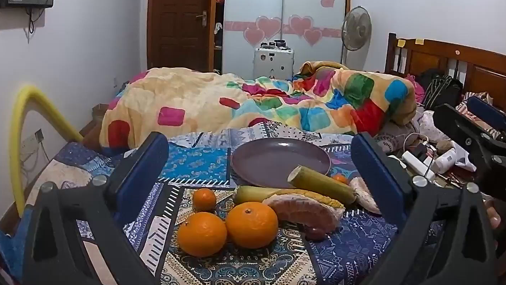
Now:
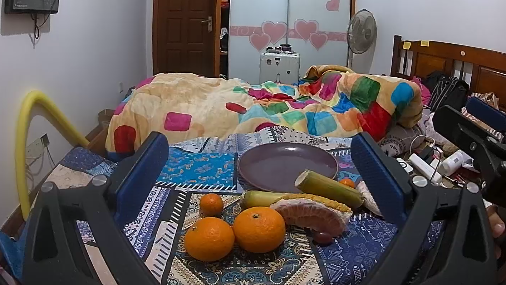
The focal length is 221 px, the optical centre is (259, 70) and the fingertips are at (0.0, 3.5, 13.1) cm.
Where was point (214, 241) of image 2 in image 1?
[206, 236]
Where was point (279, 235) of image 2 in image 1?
[271, 231]
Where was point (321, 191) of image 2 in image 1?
[313, 187]
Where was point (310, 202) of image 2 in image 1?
[303, 197]
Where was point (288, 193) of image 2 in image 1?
[281, 188]
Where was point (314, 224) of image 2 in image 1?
[307, 220]
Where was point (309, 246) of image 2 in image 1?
[302, 242]
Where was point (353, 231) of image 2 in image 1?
[346, 228]
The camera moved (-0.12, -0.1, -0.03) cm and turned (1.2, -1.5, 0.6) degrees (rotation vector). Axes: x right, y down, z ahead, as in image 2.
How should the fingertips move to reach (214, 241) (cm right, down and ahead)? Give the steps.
Same point in image 1: (206, 236)
Lens distortion: too large to triangulate
Depth by eye ≈ 18.4 cm
Right of the camera ≈ -5.0 cm
Down from the camera ≈ 18.6 cm
Offset = (right, down, depth) - fingertips = (-5.0, 18.6, 18.4) - (0.0, 3.5, 13.1) = (-5.0, 15.1, 5.3) cm
Would the fingertips close on that exact spot? no
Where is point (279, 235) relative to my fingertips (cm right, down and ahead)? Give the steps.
Same point in image 1: (271, 231)
Lens distortion: too large to triangulate
Depth by eye ≈ 20.6 cm
Right of the camera ≈ 2.3 cm
Down from the camera ≈ 19.5 cm
Offset = (right, down, depth) - fingertips = (2.3, 19.5, 20.6) - (0.0, 3.5, 13.1) = (2.3, 16.0, 7.5) cm
Would the fingertips close on that exact spot? no
